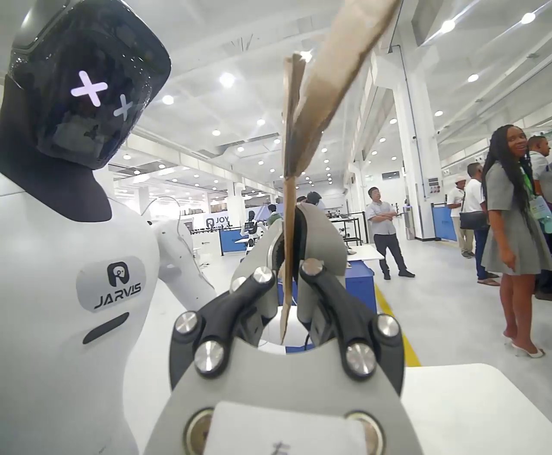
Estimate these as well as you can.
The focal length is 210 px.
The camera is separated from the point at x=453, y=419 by 18.4 in.
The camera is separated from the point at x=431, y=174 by 143.6 in.
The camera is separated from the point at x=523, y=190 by 50.9 in.
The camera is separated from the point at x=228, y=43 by 117.0 in.
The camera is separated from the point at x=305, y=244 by 3.9 in.
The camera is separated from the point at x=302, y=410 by 1.9 in.
